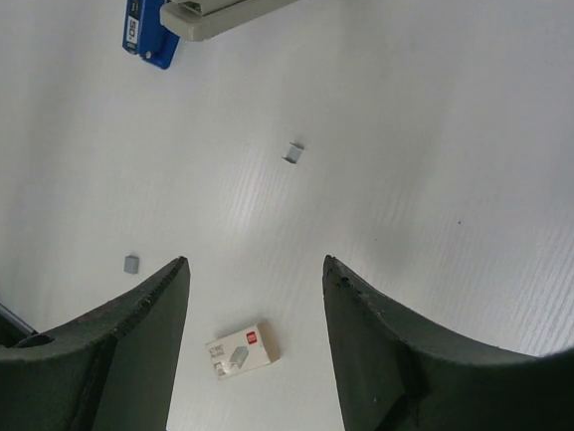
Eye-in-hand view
Query: how far forward along the tool axis is the small staple box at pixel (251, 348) relative to the finger tips
Give it in cm.
Result: 3.0 cm
Query: remaining fingertip advance to the blue stapler, in cm?
Result: 23.9 cm
Query: Is the blue stapler located at the right of the gripper, in this picture?
Result: no
Query: What's the lateral misalignment of the small staple box relative to the jaws, in cm?
Result: left by 0.7 cm
